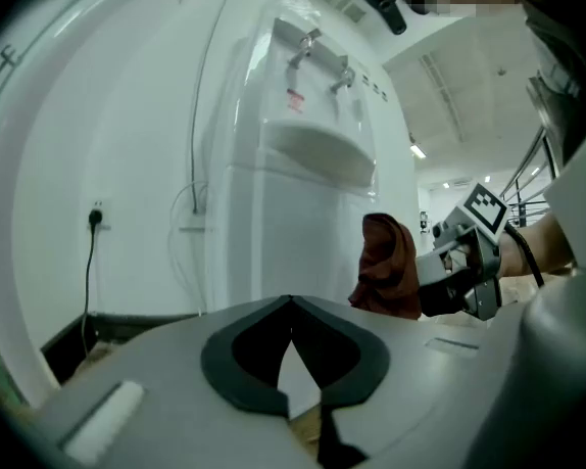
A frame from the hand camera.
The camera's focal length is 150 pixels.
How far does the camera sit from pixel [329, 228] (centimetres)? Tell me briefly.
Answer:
Looking through the camera, pixel [329, 228] is about 20.4 cm away.
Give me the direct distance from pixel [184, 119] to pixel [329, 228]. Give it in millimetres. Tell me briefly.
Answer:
The distance separating pixel [184, 119] and pixel [329, 228] is roughly 502 mm.
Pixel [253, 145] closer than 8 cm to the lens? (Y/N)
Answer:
N
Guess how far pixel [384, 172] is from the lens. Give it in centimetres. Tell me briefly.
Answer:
The range from the camera to pixel [384, 172] is 81.3 cm.
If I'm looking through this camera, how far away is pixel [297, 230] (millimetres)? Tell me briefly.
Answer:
The z-distance from the camera to pixel [297, 230] is 175 mm.
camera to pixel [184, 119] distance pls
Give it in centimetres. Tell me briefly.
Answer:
Measured from the camera, pixel [184, 119] is 32.0 cm away.
